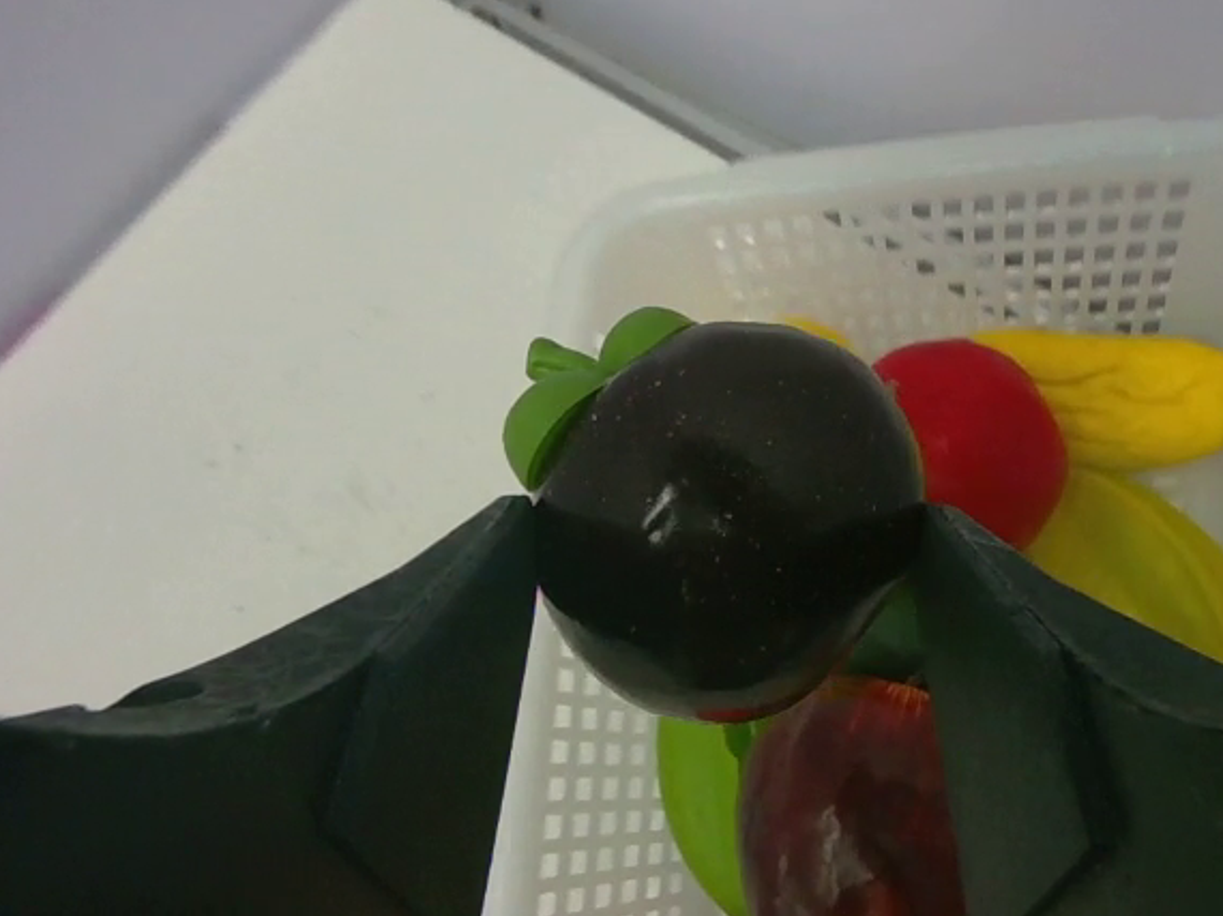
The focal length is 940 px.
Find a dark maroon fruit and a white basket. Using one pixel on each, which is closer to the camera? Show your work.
Dark maroon fruit: pixel (726, 505), depth ≈ 12.4 cm
White basket: pixel (1043, 215), depth ≈ 31.7 cm
Depths: 12.4 < 31.7
Closer to the camera: dark maroon fruit
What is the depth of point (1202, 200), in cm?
30.2
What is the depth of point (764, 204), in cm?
32.3
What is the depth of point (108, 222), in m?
0.54
